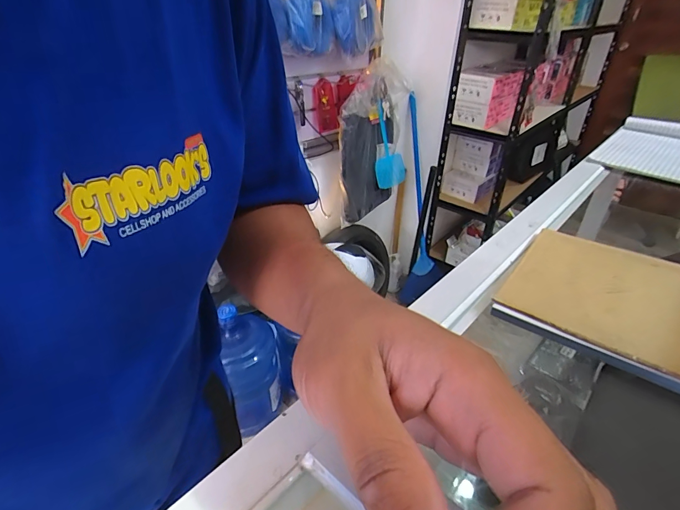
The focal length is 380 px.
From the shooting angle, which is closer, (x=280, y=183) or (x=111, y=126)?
(x=111, y=126)

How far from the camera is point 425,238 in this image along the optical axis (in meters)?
1.78

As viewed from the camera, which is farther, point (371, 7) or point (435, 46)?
point (435, 46)

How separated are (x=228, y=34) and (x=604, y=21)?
1.82 meters

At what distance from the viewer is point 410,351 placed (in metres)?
0.13

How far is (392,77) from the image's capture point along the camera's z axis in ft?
4.04

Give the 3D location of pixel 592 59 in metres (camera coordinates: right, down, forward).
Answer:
(1.141, -0.883, 1.709)

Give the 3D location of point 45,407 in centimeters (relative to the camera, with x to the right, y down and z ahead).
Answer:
(-14.2, 7.4, 18.3)

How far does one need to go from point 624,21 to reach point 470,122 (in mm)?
804

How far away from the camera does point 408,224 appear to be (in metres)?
1.75

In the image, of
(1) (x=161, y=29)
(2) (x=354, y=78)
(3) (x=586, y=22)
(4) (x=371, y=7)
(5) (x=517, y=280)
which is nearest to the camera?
(1) (x=161, y=29)

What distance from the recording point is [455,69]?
4.369 feet

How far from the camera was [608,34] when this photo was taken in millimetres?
1532

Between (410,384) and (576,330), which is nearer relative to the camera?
(410,384)

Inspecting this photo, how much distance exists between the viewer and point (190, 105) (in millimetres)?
202

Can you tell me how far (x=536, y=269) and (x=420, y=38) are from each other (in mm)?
1230

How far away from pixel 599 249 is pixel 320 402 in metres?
0.29

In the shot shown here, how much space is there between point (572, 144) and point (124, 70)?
7.680 feet

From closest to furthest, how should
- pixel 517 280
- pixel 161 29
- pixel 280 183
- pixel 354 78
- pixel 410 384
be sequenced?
pixel 410 384, pixel 161 29, pixel 517 280, pixel 280 183, pixel 354 78

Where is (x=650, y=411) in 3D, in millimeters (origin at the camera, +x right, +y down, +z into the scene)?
(171, 86, 207)

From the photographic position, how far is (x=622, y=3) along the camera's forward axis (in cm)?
146.2

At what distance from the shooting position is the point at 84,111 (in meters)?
0.15

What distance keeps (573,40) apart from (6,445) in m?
1.91
